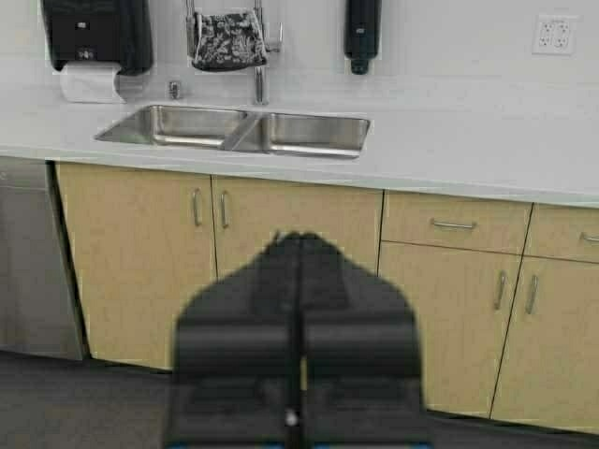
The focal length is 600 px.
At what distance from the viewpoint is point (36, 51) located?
1.995 meters

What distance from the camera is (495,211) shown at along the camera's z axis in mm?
1367

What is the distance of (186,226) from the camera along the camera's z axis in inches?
60.77

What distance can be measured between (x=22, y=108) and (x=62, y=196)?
1.301 feet

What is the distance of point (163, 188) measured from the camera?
1.507 metres

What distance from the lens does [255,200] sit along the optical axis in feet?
4.829

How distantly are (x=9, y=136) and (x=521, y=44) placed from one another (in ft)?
4.727

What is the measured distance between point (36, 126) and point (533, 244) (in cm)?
134.4

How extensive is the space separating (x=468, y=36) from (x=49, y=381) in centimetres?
165.3

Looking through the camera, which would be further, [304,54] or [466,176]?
[304,54]

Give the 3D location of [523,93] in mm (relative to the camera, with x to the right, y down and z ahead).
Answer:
(590, -353, 1791)

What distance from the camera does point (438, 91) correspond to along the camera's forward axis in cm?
183.0

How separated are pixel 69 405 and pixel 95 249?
0.504 metres

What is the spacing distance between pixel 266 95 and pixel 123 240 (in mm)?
624

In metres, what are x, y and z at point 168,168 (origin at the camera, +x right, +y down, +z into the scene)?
(-0.383, -0.102, 1.453)

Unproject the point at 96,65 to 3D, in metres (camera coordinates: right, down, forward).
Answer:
(-0.691, -0.441, 1.804)

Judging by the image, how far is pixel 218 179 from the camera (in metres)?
1.463

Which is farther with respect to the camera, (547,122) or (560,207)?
(547,122)

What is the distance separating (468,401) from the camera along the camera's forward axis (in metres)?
1.615

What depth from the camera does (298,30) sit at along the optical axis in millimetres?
1822

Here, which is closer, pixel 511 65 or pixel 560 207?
pixel 560 207
